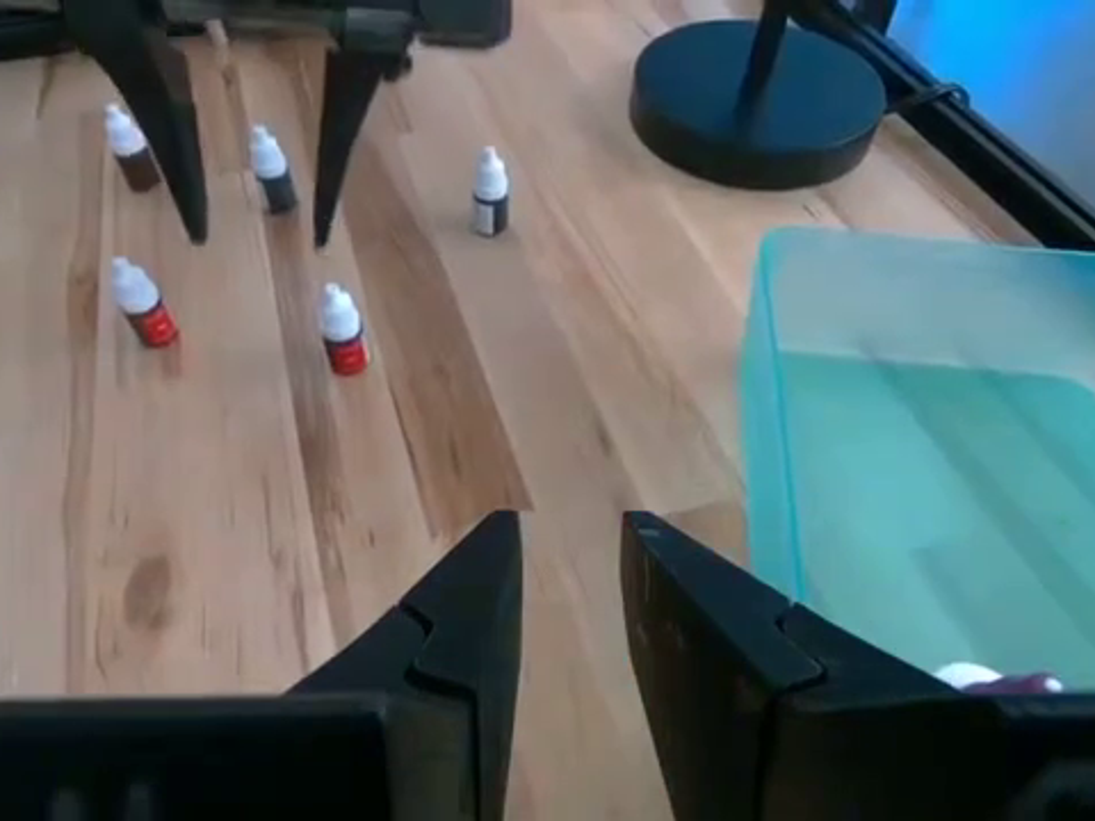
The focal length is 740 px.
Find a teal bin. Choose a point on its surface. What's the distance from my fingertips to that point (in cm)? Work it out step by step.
Where the fingertips would meet: pixel (579, 539), depth ≈ 10.9 cm
Teal bin: pixel (984, 379), depth ≈ 34.7 cm
Ahead = object depth − fingertip depth = 34.7 − 10.9 = 23.8 cm
Right of the fingertips ≈ 21.4 cm
Down from the fingertips ≈ -3.4 cm
Distance = √(ahead² + right² + down²) = √(23.8² + 21.4² + (-3.4)²) = 32.2 cm
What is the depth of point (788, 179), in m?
0.423
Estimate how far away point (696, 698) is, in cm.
7.5
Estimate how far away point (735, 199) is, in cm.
42.6
